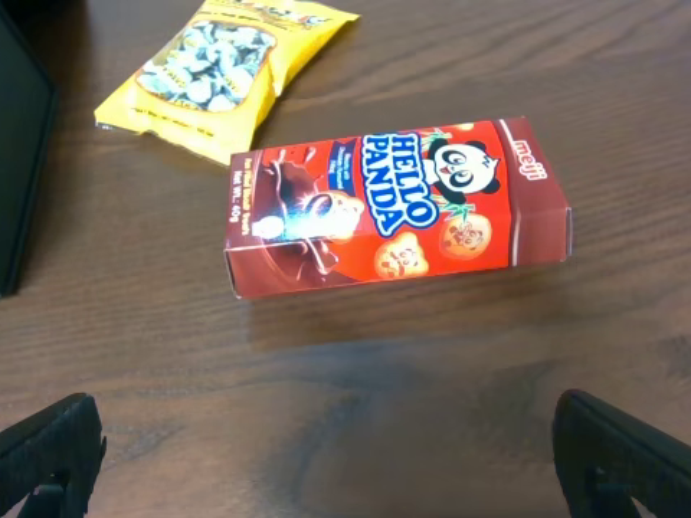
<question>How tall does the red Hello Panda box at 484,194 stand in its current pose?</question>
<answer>As it sits, the red Hello Panda box at 484,194 is 0.042 m tall.</answer>
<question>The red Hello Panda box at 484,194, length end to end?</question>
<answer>Taking its longest dimension, the red Hello Panda box at 484,194 measures about 0.137 m.</answer>
